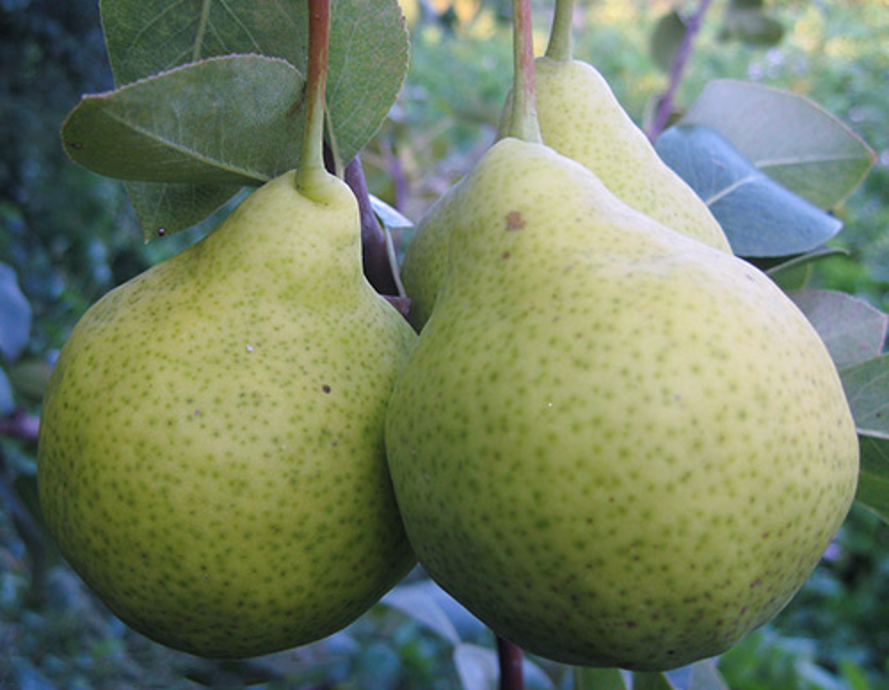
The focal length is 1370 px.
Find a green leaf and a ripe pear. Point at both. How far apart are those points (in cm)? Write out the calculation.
Green leaf: pixel (194, 125), depth: about 25.9 cm
Ripe pear: pixel (614, 427), depth: about 22.5 cm
Offset across the image: about 9.3 cm
Depth offset = 25.9 - 22.5 = 3.4 cm
Total distance = sqrt(offset across the image^2 + depth offset^2) = sqrt(9.3^2 + 3.4^2) = 9.9 cm
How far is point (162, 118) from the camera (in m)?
0.252
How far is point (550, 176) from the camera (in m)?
0.261
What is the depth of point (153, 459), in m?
0.244
